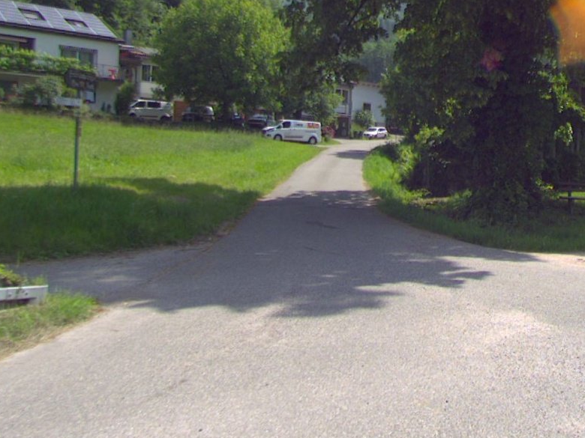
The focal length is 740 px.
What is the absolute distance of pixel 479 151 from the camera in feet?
68.1

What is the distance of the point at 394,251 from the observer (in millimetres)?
12010

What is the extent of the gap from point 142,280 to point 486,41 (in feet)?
44.2

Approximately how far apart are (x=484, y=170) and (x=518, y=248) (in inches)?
319

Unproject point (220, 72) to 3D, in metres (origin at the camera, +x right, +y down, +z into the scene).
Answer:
(-5.78, -11.74, 62.85)

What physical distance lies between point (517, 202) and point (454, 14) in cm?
567

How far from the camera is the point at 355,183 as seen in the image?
28.8 m

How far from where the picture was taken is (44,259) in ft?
37.3

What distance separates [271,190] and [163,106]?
47872mm

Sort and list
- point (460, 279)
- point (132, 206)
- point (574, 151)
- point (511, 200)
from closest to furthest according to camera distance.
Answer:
point (460, 279) → point (132, 206) → point (511, 200) → point (574, 151)

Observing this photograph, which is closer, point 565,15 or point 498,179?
point 565,15

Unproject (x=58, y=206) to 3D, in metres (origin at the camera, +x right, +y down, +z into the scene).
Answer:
(-3.67, -0.23, 12.83)

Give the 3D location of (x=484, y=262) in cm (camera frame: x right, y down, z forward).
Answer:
(288, 64, 1095)

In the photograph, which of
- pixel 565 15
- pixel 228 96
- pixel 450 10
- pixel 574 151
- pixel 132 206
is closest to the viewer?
pixel 132 206

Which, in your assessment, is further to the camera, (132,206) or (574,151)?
(574,151)

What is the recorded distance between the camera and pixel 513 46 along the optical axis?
1978 cm

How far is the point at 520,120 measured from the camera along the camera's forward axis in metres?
20.2

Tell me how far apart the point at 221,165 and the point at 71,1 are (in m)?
57.6

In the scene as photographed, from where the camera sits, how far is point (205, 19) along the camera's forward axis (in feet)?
211

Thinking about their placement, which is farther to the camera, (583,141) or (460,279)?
(583,141)

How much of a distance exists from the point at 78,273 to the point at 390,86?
44145 millimetres

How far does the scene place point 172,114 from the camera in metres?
75.6

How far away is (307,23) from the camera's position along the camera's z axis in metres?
23.8
